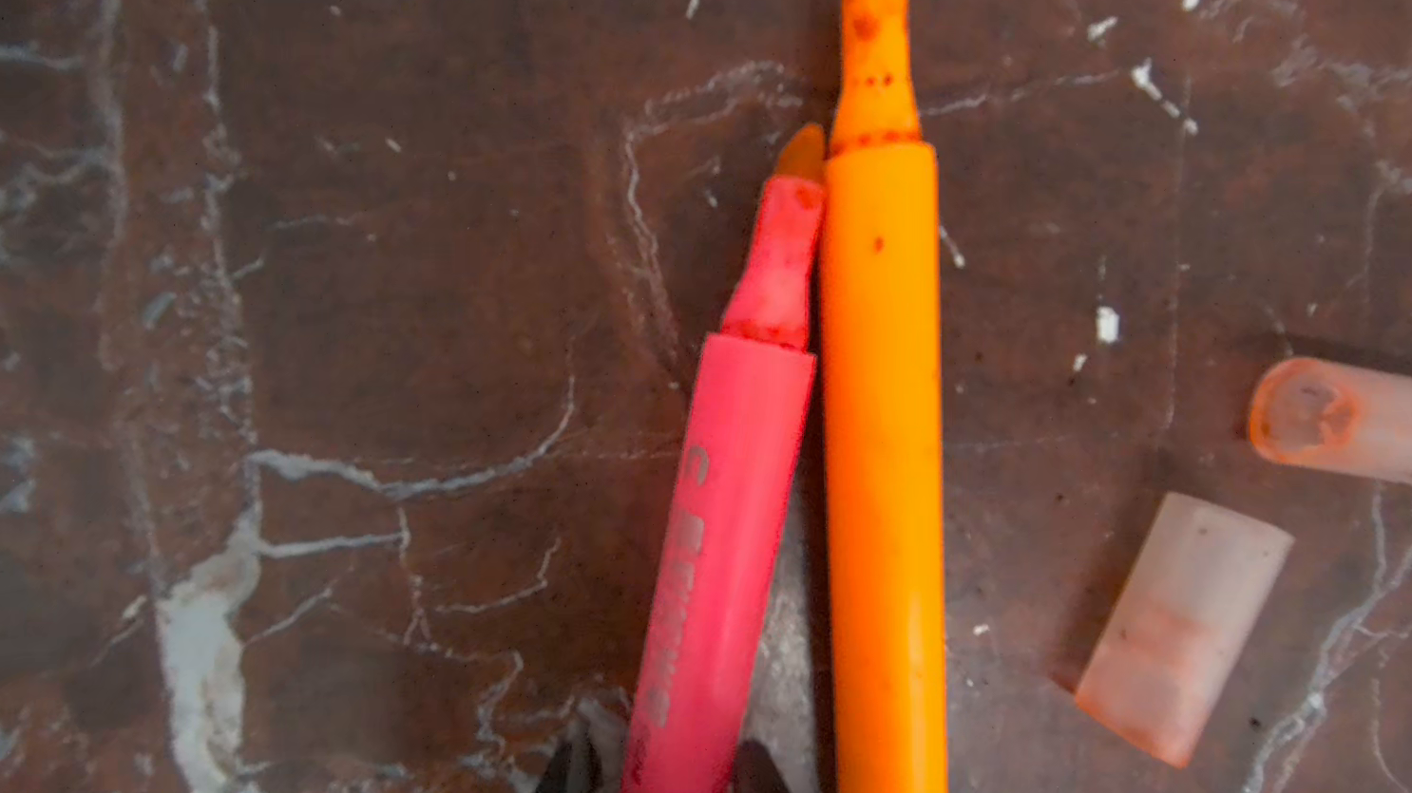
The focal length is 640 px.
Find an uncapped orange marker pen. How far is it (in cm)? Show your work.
Pixel: (878, 490)
Edges: (824, 414), (941, 412)
Apparent size = √((941 − 824)² + (414 − 412)²) = 117 px
Actual size ≈ 1.5 cm
Distance = focal length × actual size ÷ apparent size = 640 × 1.5 ÷ 117 = 8.2 cm
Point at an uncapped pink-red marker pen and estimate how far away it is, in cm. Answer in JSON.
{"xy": [700, 539], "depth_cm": 8.1}
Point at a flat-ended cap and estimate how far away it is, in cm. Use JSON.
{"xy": [1179, 627], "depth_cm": 9.4}
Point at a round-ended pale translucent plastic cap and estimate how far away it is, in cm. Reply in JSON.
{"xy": [1401, 438], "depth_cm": 9.5}
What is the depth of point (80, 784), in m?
0.09
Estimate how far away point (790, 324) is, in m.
0.08
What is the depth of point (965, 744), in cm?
10.5
